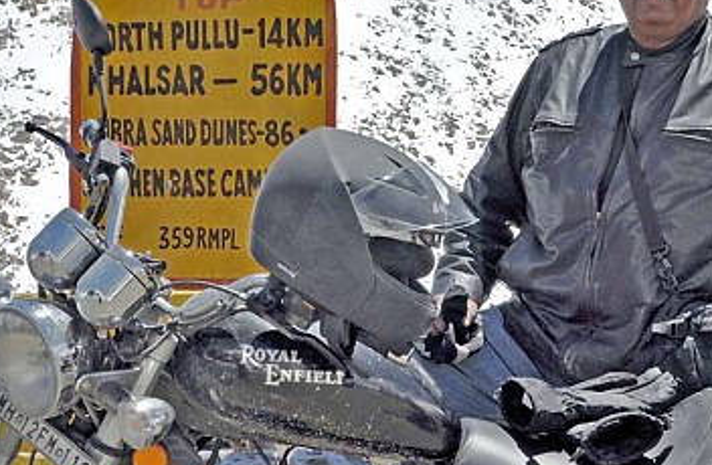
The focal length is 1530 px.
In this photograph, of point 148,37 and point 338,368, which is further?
point 148,37

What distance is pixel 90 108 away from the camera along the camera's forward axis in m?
6.77

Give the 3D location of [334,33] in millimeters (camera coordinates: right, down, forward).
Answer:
(-84, -782, 5989)

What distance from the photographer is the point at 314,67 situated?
19.3ft

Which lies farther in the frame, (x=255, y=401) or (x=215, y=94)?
(x=215, y=94)

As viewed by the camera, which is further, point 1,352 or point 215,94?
point 215,94

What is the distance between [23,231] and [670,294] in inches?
421

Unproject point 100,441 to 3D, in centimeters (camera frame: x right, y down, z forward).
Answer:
(-51, 41, 309)

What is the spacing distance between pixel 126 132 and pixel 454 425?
10.1 ft

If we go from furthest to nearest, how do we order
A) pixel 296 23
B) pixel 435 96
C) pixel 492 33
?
1. pixel 492 33
2. pixel 435 96
3. pixel 296 23

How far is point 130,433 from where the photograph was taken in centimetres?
299

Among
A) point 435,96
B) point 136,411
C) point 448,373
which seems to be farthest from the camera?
point 435,96

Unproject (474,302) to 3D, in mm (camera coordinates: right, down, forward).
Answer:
(307, 180, 3987)

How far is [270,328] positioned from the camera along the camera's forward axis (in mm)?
3140

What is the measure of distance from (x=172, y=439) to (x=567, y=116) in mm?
1453

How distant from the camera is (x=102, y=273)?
305cm

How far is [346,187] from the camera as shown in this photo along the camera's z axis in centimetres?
308

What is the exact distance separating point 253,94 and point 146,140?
1.51 ft

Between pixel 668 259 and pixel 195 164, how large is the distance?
2.65 meters

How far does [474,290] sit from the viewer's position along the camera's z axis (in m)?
4.08

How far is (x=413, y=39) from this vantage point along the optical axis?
22280 mm

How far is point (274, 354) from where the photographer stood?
3.10 meters

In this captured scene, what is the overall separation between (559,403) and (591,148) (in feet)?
2.85
